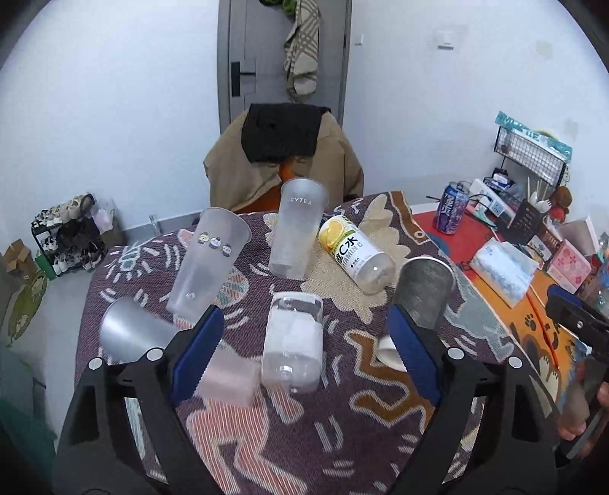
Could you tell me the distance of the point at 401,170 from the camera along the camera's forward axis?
1197 mm

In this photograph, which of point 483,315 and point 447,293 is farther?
point 483,315

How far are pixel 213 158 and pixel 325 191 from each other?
0.630m

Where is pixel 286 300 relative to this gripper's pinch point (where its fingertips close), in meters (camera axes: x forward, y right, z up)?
(0.121, -0.020, -0.027)

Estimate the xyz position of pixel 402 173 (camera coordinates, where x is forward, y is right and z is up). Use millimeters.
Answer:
(1201, 551, 401)

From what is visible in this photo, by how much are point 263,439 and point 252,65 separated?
1.628m

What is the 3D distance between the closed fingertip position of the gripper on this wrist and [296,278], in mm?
225

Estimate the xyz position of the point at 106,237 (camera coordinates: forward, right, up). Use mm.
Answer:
(1177, -1356, 43)

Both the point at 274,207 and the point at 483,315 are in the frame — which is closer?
the point at 483,315

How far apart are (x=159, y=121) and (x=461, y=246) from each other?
161.2cm

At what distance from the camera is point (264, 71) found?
1168mm

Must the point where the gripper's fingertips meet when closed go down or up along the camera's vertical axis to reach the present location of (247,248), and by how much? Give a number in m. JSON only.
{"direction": "up", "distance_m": 0.028}

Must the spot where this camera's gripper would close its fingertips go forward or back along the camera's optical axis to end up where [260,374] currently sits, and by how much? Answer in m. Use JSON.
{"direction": "forward", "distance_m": 0.071}

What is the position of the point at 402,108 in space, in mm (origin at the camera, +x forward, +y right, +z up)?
(1037, 529, 736)

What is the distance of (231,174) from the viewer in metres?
0.852

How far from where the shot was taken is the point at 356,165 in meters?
0.785

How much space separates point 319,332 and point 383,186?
133.1cm

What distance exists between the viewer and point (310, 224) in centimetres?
37.1

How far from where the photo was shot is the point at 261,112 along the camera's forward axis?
2.536 feet

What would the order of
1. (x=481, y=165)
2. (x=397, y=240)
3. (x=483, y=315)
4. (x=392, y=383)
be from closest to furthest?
(x=392, y=383) → (x=483, y=315) → (x=397, y=240) → (x=481, y=165)

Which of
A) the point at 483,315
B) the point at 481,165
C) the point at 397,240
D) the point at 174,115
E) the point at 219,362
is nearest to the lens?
the point at 219,362

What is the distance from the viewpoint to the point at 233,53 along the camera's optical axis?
101.1 centimetres

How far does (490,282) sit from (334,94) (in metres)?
1.583

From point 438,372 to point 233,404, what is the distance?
218mm

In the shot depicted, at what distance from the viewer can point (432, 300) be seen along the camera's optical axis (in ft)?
0.797

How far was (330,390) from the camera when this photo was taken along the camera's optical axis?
0.748 ft

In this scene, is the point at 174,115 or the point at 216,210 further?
the point at 174,115
